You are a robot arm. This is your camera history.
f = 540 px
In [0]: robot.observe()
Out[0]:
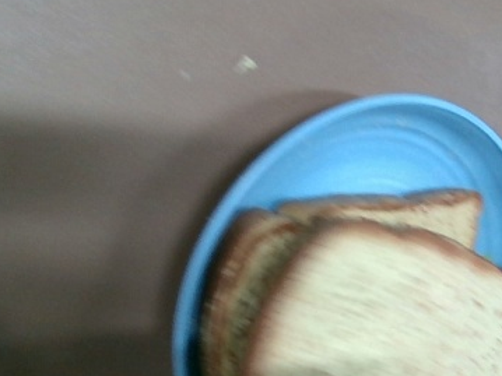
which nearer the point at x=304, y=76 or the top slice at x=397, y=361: The top slice at x=397, y=361.
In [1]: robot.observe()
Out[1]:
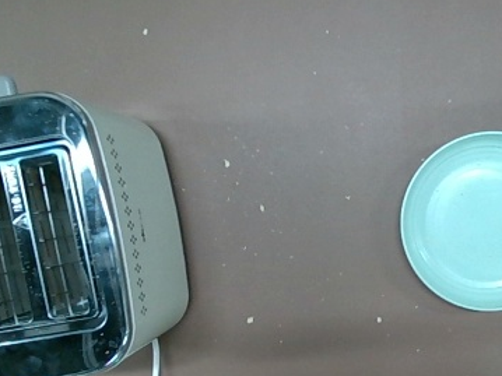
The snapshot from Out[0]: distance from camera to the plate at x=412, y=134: 25.1 cm.
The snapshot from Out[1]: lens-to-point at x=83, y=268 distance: 48.3 cm.
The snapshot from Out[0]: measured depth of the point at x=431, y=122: 24.9 cm.
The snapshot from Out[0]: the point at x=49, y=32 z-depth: 19.6 cm.
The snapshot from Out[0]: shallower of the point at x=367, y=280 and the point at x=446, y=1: The point at x=367, y=280.
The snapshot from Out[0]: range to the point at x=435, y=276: 20.4 cm.
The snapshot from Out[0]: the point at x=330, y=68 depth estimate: 24.0 cm.
